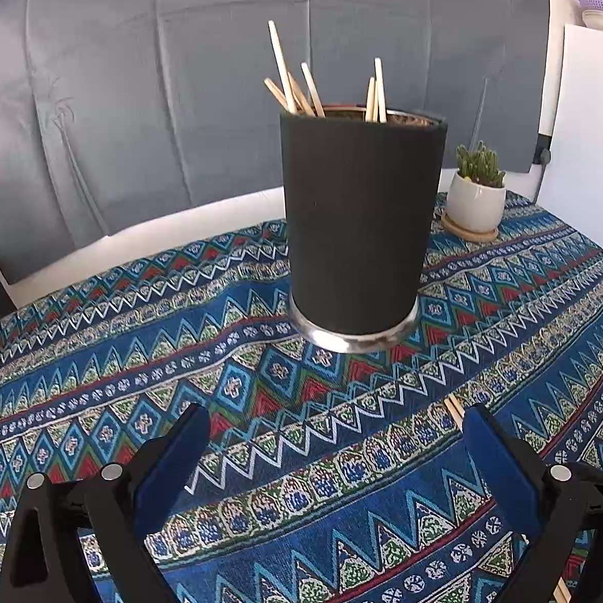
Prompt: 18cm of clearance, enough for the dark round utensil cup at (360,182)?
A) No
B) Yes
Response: B) Yes

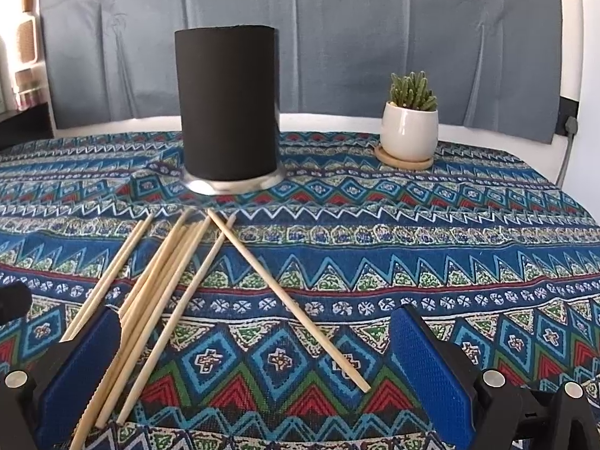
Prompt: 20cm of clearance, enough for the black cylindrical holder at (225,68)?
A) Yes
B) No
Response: A) Yes

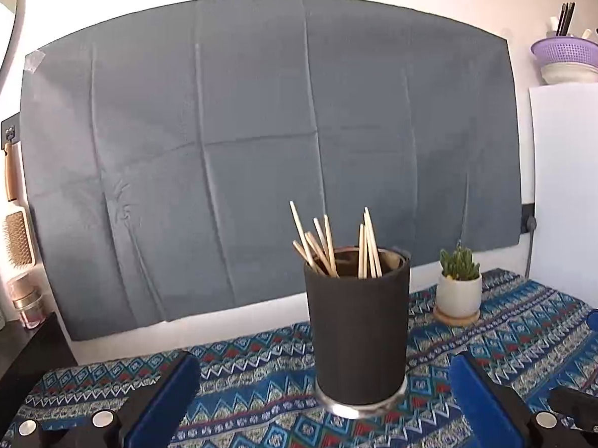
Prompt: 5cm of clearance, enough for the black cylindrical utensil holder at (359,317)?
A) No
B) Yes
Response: A) No

